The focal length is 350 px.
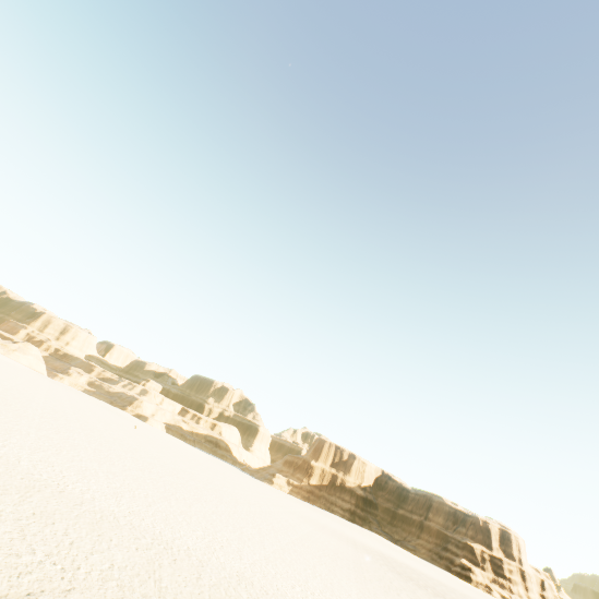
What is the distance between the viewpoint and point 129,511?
10.6 m

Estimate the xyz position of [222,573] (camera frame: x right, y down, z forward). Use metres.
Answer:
(-1.96, 7.09, 9.00)

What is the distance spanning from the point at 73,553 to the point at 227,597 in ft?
11.1

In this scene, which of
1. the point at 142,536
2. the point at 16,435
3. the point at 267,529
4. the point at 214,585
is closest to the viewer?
the point at 214,585

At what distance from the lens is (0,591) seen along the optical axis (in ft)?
15.1

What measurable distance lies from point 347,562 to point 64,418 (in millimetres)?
21694

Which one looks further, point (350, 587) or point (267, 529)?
point (267, 529)

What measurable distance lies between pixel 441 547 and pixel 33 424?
273 ft

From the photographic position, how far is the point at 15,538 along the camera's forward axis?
6.07 m

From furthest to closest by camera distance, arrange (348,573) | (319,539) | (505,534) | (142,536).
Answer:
(505,534) → (319,539) → (348,573) → (142,536)

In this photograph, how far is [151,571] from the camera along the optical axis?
7.21 meters

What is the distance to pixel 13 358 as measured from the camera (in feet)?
272

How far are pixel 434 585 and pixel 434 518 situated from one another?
51584 millimetres

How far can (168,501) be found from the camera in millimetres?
14550

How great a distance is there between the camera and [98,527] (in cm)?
825

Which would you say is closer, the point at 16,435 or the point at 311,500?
the point at 16,435

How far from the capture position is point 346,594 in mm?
12996

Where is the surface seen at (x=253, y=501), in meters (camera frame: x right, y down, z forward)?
(-3.94, 18.01, 30.92)

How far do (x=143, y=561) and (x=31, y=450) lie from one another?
767 centimetres

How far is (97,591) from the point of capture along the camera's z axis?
558 cm

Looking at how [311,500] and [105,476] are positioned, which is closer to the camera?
[105,476]

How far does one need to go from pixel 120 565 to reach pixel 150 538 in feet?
8.32

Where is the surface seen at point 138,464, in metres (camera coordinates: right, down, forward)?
(-9.28, 9.64, 20.61)
